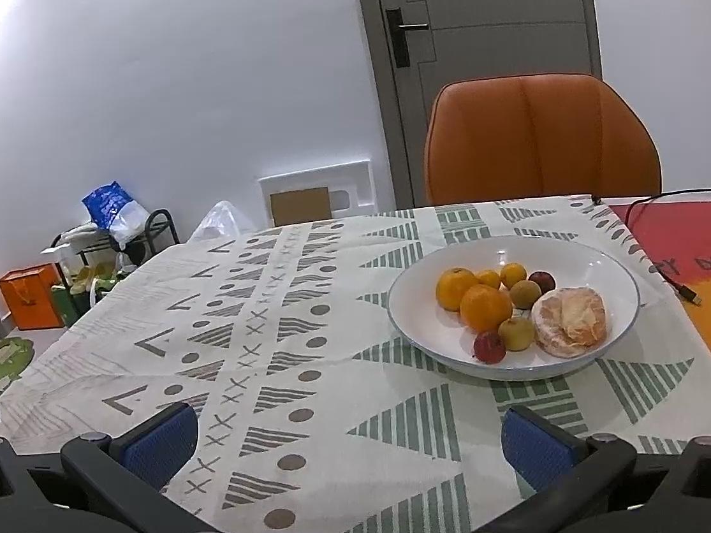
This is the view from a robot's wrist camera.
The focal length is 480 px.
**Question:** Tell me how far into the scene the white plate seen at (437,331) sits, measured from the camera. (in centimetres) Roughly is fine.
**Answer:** 39

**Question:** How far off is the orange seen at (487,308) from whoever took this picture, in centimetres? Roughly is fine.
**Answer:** 36

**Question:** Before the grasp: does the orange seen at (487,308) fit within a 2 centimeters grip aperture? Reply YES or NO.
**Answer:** NO

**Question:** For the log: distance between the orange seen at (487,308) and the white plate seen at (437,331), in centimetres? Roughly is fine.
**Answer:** 5

